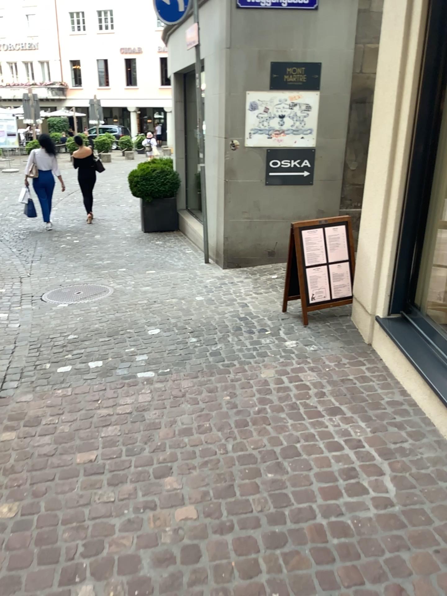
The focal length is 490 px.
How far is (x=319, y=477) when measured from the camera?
2.25 metres

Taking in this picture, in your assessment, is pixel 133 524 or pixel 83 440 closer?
pixel 133 524

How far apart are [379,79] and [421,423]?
2.33 m

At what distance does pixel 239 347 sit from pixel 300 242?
1.01 metres

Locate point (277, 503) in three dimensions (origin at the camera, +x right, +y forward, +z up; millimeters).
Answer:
(231, 2098, -898)

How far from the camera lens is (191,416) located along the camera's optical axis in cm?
282

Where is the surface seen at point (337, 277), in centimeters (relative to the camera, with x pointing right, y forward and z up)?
(98, 419, 12)

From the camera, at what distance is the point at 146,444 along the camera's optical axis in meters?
2.57

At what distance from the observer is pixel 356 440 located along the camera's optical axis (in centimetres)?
252

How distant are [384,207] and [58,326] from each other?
2.83 metres

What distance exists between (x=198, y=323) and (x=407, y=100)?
2.29 m

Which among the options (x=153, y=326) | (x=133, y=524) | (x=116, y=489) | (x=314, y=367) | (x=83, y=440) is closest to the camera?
(x=133, y=524)

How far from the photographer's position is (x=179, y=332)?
4.02m

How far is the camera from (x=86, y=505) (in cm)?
213

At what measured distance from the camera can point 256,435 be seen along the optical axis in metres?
2.61

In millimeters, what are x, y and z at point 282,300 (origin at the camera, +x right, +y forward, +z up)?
(523, 4371, -79)

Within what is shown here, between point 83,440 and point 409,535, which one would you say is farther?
point 83,440

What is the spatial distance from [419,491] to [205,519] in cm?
93

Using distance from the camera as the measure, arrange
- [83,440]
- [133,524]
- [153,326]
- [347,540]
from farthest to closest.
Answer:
[153,326]
[83,440]
[133,524]
[347,540]

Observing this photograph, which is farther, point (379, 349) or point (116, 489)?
point (379, 349)

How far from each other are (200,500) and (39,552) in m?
0.66

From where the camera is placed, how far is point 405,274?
338 cm

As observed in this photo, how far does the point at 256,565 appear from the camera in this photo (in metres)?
1.78
